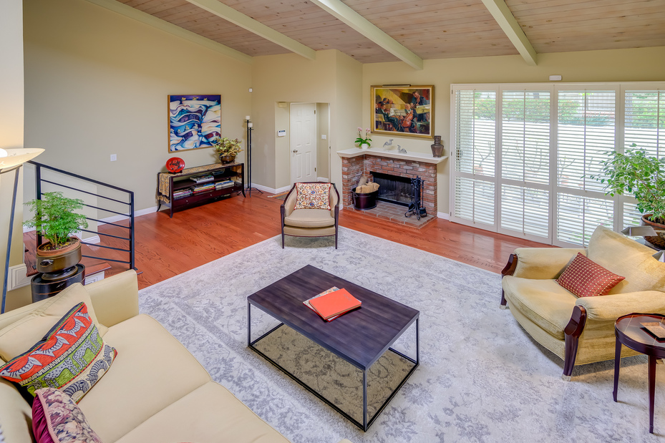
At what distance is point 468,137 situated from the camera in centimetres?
614

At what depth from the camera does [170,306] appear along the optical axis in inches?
163

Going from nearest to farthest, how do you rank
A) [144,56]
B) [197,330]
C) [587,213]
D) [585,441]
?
[585,441] < [197,330] < [587,213] < [144,56]

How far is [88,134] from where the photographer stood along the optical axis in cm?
618

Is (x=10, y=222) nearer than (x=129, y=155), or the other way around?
(x=10, y=222)

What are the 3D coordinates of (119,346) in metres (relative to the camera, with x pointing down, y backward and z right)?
(0.78, -2.67, -1.32)

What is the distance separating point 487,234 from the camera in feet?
20.0

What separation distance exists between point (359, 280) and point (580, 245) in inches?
117

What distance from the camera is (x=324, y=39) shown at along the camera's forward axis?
20.7ft

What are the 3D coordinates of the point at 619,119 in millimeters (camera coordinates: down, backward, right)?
(-1172, -4726, 3311)

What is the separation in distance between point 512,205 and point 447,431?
4.06m

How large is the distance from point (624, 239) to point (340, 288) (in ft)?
7.67

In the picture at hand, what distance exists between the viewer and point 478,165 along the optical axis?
241 inches

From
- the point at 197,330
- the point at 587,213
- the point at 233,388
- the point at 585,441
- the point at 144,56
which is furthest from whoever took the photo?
the point at 144,56

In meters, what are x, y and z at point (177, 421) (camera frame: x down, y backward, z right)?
(1.00, -2.13, -0.77)

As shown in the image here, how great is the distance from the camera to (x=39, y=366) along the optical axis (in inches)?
83.4

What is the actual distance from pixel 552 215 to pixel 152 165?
20.2ft

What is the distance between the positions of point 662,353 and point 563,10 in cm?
330

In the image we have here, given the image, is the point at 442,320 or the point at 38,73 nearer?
the point at 442,320

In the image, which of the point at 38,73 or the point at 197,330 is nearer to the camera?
the point at 197,330

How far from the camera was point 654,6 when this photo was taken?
12.1ft

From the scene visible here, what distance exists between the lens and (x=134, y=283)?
3.09 m

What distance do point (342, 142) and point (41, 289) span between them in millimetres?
4941
